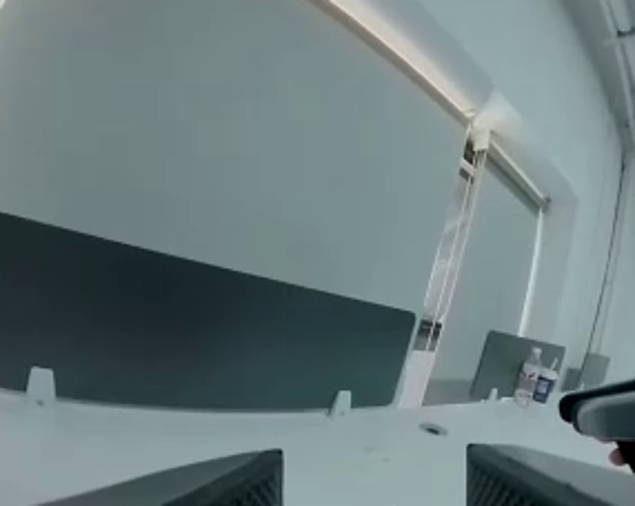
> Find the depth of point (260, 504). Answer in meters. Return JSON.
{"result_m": 0.073}
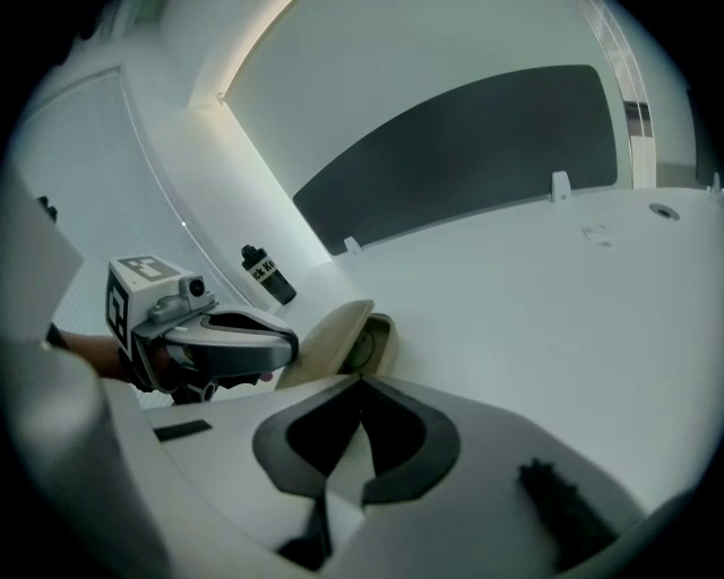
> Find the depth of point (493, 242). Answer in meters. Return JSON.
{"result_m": 0.230}
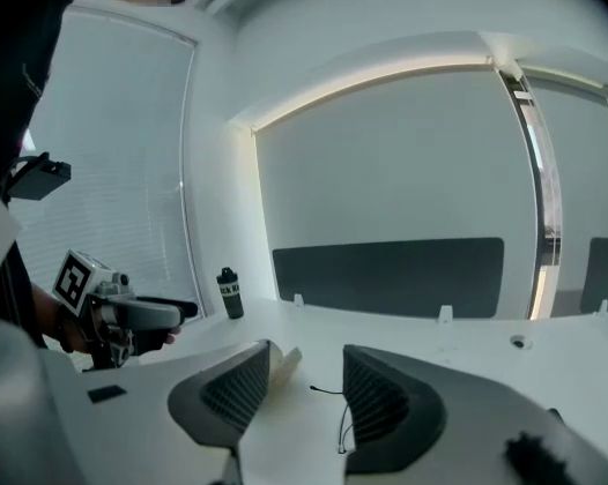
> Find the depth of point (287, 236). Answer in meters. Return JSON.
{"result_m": 0.924}
